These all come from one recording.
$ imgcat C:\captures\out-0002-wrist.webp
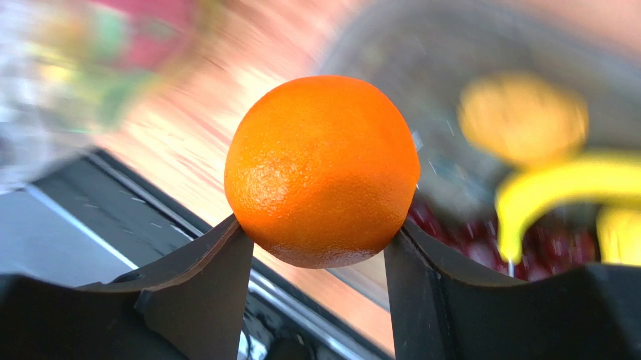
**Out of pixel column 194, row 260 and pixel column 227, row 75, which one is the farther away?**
Pixel column 227, row 75

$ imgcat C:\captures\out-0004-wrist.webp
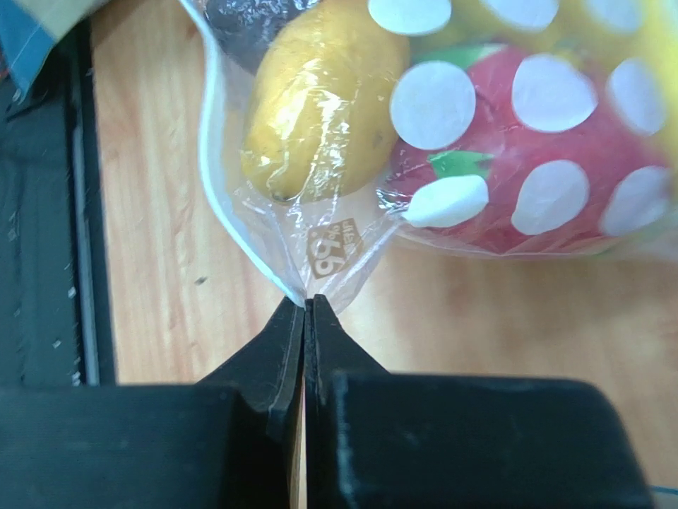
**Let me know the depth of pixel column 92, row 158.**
0.405 m

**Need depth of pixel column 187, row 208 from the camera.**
0.358 m

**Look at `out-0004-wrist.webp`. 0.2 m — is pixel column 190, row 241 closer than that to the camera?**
No

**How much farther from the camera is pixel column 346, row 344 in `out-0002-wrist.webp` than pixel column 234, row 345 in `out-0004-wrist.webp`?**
0.110 m

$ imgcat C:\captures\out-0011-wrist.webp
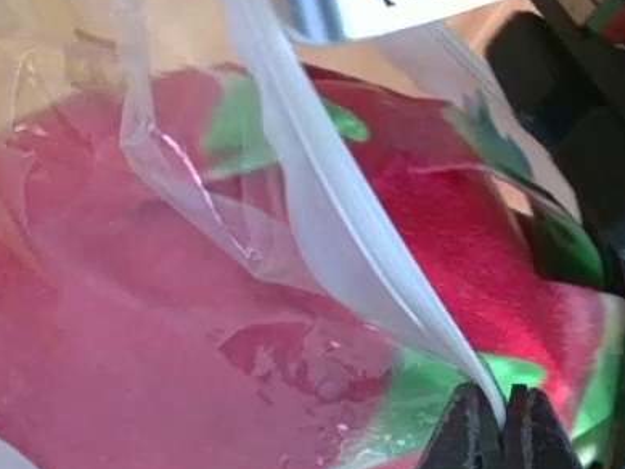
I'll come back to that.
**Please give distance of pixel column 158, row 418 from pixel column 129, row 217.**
0.032 m

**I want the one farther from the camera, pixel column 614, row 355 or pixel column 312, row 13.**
Pixel column 614, row 355

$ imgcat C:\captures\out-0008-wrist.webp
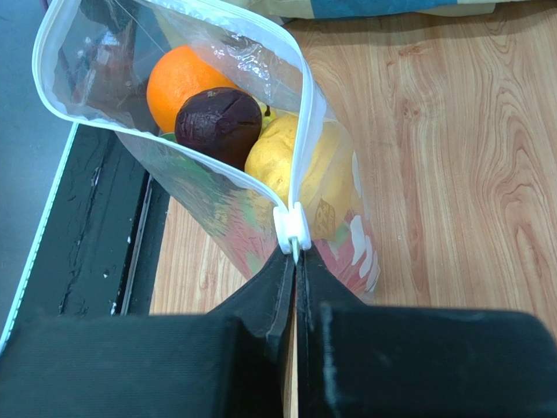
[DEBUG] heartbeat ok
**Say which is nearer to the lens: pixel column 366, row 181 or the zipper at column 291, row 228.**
The zipper at column 291, row 228

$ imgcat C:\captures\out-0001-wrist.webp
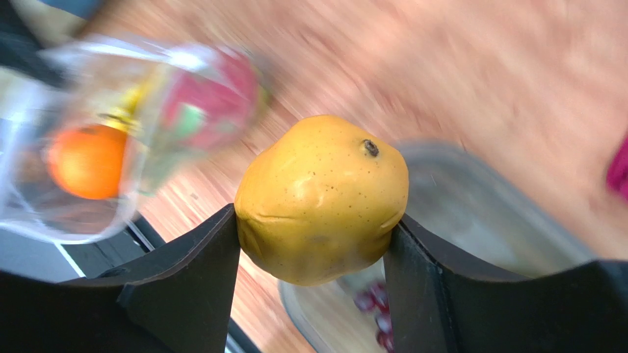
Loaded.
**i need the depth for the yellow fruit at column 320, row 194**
0.104 m

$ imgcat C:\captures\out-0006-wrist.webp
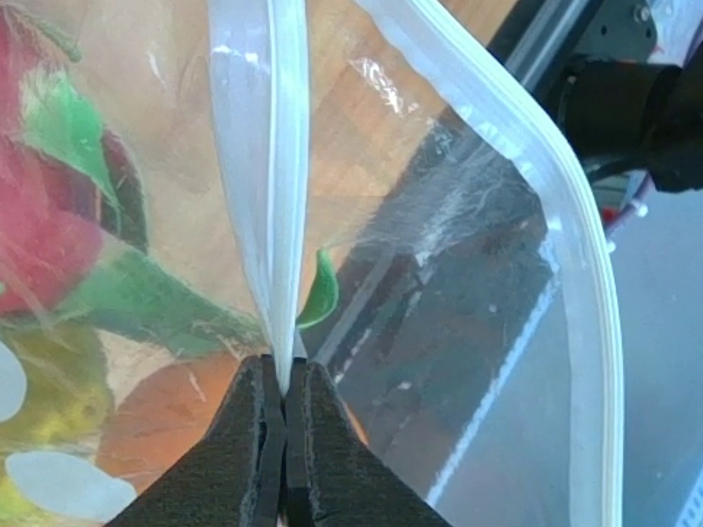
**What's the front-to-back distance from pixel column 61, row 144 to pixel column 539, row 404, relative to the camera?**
0.470 m

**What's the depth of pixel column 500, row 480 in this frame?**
0.615 m

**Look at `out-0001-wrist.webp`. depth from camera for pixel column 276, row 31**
0.415 m

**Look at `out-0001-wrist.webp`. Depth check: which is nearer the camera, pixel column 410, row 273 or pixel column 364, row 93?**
Pixel column 410, row 273

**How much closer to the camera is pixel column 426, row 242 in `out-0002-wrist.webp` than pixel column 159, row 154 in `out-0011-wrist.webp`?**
0.072 m

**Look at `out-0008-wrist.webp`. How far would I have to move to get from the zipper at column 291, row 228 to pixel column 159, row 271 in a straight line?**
0.315 m

